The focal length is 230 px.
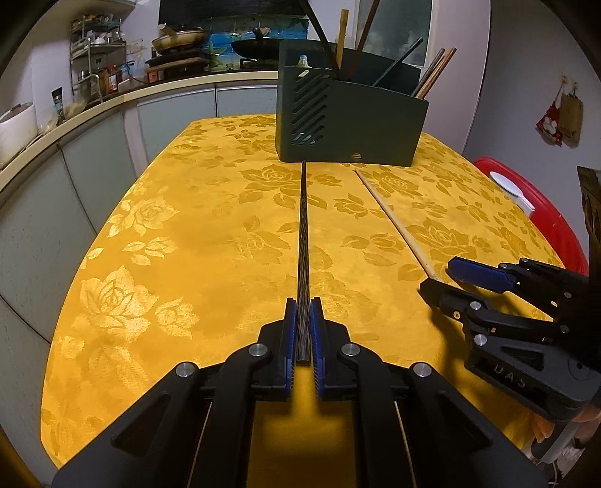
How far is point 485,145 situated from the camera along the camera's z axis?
143.7cm

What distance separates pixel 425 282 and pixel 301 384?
4.13 inches

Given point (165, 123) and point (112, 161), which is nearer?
point (112, 161)

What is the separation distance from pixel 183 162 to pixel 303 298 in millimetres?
263

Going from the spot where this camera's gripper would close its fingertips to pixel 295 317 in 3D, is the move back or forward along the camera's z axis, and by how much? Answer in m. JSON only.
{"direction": "back", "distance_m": 0.028}

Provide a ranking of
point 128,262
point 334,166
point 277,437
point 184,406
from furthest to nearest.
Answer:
point 334,166, point 128,262, point 277,437, point 184,406

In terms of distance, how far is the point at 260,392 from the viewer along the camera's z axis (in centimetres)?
6.5

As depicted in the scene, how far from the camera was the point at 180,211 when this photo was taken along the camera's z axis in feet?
0.65

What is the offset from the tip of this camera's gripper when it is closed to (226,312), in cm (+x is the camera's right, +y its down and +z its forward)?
(-4.4, 0.4, 0.0)

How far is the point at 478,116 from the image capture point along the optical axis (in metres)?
1.39

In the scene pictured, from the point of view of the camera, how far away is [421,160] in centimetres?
35.2

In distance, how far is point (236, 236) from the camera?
0.584 feet

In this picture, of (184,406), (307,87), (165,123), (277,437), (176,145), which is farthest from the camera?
(165,123)

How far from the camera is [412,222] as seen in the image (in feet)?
0.69

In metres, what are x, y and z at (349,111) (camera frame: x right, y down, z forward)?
(0.061, -0.169, 0.245)

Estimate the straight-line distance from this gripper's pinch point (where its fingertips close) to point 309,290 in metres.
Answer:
0.02

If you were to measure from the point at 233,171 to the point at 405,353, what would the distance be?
0.25 metres

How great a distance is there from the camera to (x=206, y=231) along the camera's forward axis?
18.1 cm

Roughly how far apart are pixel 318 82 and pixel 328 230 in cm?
17.5

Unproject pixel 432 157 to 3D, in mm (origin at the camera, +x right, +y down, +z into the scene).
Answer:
(265, -184, 382)

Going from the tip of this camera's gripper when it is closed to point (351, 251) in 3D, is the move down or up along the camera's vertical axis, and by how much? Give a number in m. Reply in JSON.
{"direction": "up", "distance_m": 0.033}

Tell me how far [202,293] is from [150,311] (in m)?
0.04

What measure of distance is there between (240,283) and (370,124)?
0.832 ft

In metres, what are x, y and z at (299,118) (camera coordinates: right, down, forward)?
(0.000, -0.156, 0.244)

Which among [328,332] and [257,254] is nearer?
[328,332]

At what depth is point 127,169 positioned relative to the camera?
79.1 centimetres
